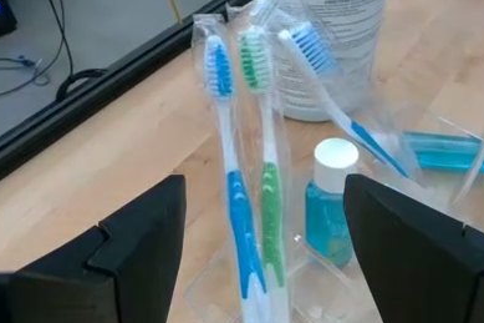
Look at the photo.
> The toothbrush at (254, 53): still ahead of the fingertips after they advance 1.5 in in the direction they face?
Yes
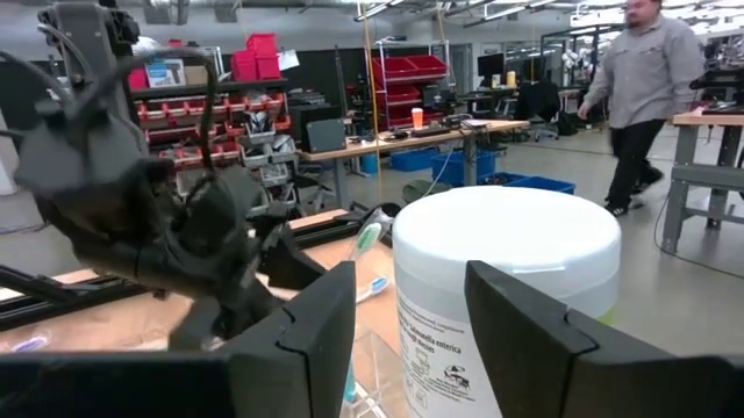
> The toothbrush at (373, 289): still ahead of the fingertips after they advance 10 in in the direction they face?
Yes
